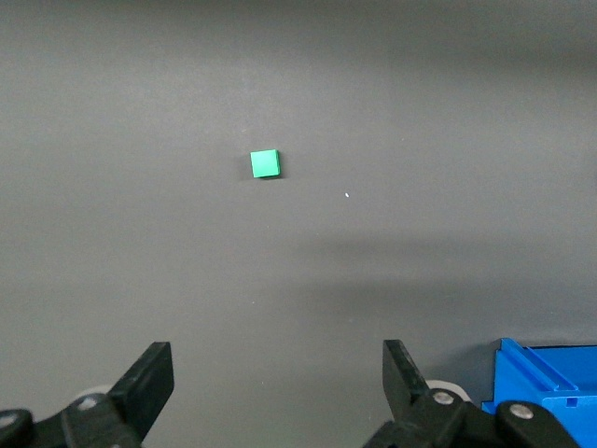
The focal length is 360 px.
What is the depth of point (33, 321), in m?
0.594
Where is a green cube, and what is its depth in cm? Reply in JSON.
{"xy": [264, 161], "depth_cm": 51.0}
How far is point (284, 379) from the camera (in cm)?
60.7
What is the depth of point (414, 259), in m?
0.565
